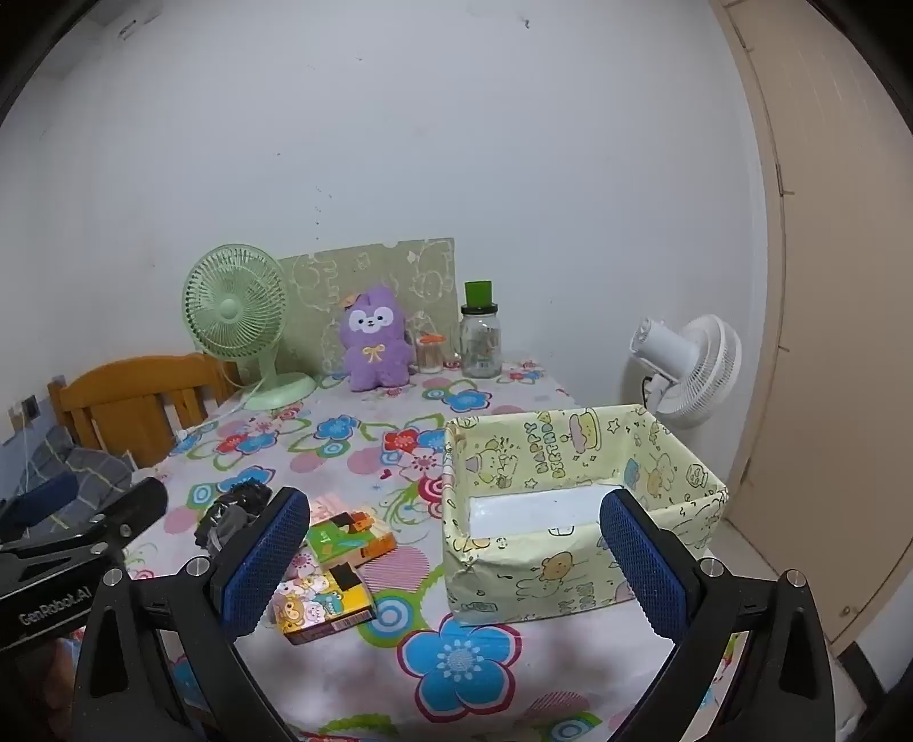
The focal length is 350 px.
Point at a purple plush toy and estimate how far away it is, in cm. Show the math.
Position in the image: (372, 331)
Opposite edges: (341, 343), (404, 333)
Size in pixels = √((404 - 341)² + (343 - 333)²) = 64 px
Real size ≈ 13.0 cm
Depth = focal length · real size / size in pixels = 350 · 13.0 / 64 = 71.1 cm
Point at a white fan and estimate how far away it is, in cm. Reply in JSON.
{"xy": [695, 364], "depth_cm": 66.8}
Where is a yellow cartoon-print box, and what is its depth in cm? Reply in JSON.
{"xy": [508, 578], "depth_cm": 17.9}
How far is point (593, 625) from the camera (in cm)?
20.3
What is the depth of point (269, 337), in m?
0.57
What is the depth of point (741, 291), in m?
0.83
